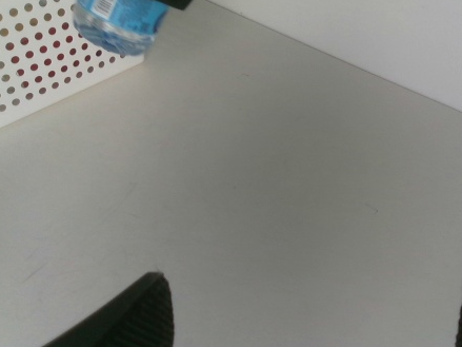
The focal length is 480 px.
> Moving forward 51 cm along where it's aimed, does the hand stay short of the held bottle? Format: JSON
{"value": false}
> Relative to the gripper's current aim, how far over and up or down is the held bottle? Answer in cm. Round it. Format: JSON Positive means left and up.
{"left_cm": 14, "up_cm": 6}
